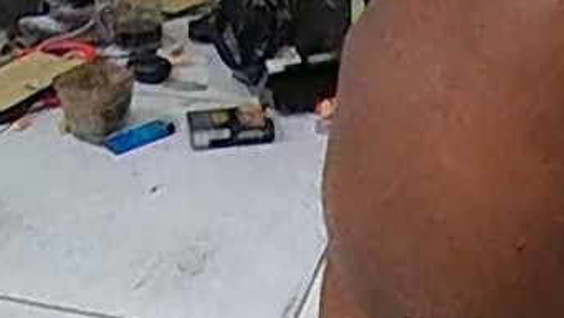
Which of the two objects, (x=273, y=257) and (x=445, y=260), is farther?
(x=273, y=257)

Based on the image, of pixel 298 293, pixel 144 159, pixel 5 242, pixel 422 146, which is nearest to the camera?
pixel 422 146

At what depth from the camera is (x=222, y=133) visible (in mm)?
994

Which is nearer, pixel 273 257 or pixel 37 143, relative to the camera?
pixel 273 257

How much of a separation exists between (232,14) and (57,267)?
0.403 m

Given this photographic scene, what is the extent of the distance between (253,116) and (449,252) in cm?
80.6

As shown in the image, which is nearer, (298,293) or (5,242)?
(298,293)

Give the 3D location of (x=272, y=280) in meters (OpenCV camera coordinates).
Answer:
(-0.008, 0.100, 0.777)

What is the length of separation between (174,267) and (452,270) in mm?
593

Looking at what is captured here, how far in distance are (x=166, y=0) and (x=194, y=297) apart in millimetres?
655

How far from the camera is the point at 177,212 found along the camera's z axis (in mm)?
879

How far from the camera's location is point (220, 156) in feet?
3.203

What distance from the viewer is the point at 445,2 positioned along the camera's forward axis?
0.741 feet

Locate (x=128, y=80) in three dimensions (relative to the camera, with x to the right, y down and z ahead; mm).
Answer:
(-171, -87, 1039)

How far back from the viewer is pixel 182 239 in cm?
83.5

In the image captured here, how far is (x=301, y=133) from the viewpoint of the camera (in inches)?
39.78

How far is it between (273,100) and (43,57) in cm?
33.6

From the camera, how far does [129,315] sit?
75.0cm

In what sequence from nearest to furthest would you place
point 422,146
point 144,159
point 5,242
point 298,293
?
point 422,146 < point 298,293 < point 5,242 < point 144,159

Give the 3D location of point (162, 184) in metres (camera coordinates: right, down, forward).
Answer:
(-0.119, 0.026, 0.941)

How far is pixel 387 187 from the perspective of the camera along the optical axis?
22.6 centimetres

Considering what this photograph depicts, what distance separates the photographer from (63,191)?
3.068ft

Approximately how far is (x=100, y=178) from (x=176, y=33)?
387mm
